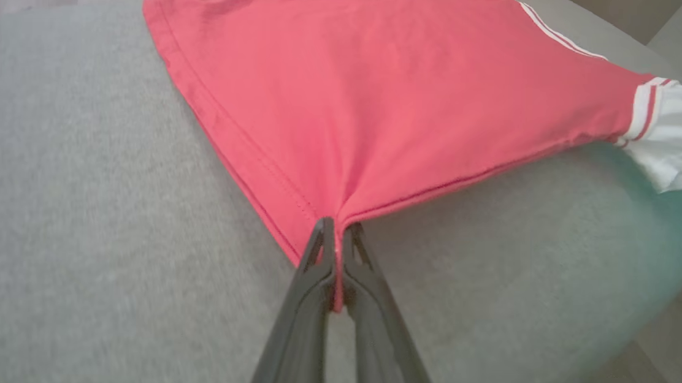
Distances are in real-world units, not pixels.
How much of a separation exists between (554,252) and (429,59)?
191mm

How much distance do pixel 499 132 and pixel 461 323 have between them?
14.0cm

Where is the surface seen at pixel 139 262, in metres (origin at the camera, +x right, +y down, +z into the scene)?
(-0.100, 0.035, 0.144)

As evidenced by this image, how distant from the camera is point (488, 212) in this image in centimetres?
20.2

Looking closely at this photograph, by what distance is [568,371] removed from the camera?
6.67 inches

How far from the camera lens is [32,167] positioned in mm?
161

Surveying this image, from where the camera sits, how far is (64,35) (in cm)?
23.5

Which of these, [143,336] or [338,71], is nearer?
[143,336]

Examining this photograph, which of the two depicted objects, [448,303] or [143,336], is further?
[448,303]

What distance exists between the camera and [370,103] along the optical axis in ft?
0.714

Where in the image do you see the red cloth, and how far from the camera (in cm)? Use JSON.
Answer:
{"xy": [374, 101], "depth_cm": 22.1}

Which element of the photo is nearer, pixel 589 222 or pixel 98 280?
pixel 98 280

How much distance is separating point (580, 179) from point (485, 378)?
181 mm

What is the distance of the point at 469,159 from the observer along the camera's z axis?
0.198 meters

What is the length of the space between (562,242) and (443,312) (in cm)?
11.1

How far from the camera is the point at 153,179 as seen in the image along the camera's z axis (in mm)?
168

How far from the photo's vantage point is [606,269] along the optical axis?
20.6cm

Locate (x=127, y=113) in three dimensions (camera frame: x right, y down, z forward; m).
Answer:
(-0.140, -0.051, 0.193)
